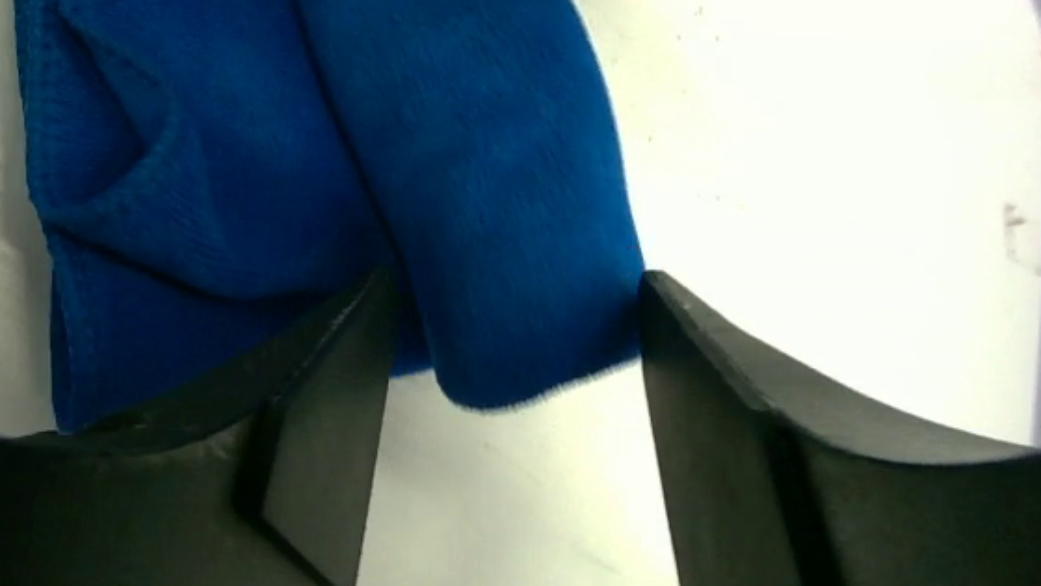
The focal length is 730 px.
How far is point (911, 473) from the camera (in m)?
0.05
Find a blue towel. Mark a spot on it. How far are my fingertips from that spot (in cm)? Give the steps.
Where the fingertips would meet: pixel (515, 289), depth ~ 14.9 cm
Blue towel: pixel (311, 69), depth ~ 16.4 cm
Ahead = object depth - fingertip depth = 16.4 - 14.9 = 1.5 cm
Right of the fingertips ~ -4.6 cm
Down from the fingertips ~ -4.7 cm
Distance = sqrt(ahead**2 + right**2 + down**2) = sqrt(1.5**2 + (-4.6)**2 + (-4.7)**2) = 6.7 cm
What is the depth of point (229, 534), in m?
0.07
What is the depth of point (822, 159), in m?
0.36
